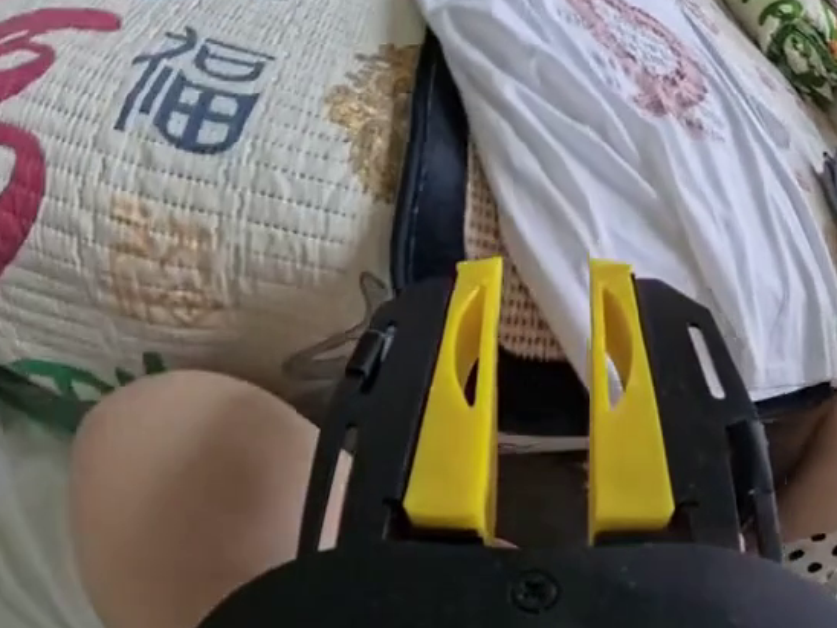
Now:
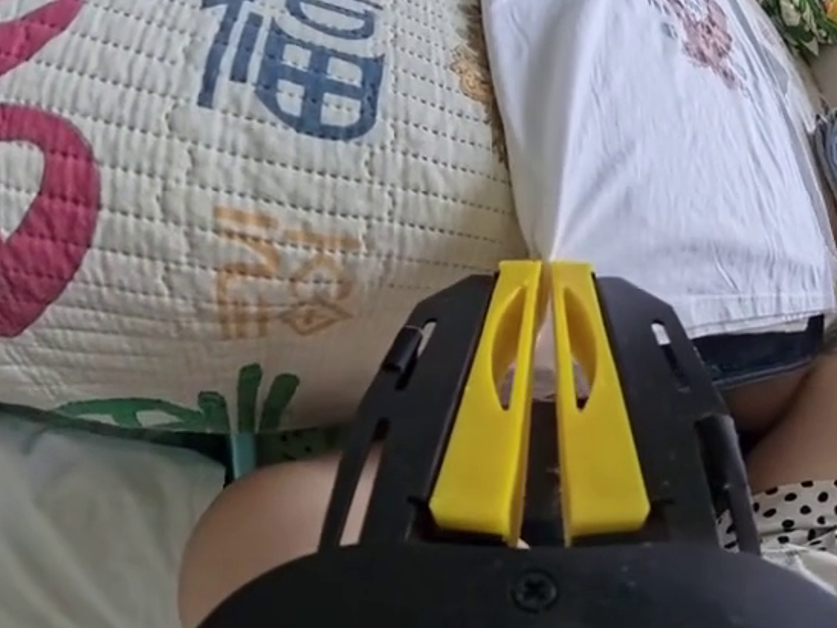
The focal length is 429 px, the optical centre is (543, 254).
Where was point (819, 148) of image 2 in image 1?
[828, 185]
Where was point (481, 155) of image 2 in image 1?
[334, 167]
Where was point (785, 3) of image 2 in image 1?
[790, 50]
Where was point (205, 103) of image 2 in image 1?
[119, 127]
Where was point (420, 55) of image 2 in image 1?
[297, 92]
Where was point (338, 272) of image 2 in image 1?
[196, 259]
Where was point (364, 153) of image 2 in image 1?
[223, 164]
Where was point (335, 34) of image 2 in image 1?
[226, 79]
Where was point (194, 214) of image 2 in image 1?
[99, 204]
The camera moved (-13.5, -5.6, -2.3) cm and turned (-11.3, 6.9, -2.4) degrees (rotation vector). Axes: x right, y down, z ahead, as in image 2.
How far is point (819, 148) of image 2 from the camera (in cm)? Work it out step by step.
In image 1: (828, 185)
Lens distortion: too large to triangulate
Depth by eye ≈ 111.6 cm
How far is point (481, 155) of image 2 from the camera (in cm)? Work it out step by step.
In image 1: (334, 167)
Lens distortion: too large to triangulate
Depth by eye ≈ 26.1 cm
